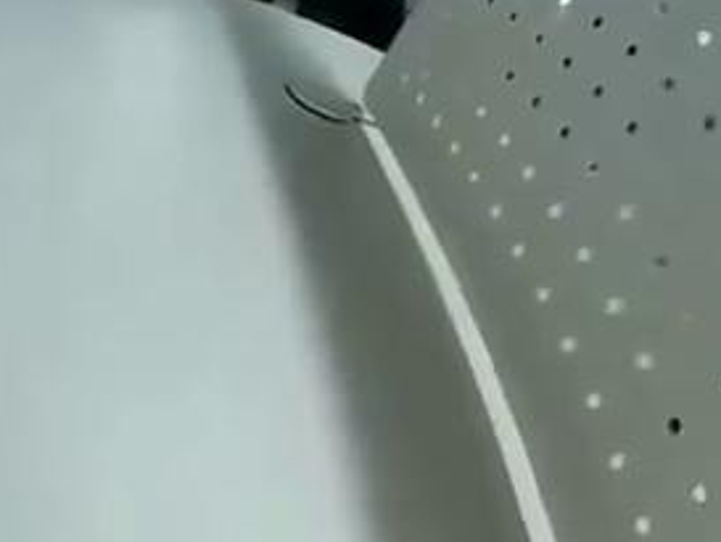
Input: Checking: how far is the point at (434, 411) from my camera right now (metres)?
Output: approximately 0.220 m
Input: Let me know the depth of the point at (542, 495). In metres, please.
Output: approximately 0.206 m
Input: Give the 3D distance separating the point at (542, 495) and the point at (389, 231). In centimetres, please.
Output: approximately 15.4 cm
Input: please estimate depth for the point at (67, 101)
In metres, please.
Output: approximately 0.229 m
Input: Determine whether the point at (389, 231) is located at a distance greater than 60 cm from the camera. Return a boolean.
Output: false
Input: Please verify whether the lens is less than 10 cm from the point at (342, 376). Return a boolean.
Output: false
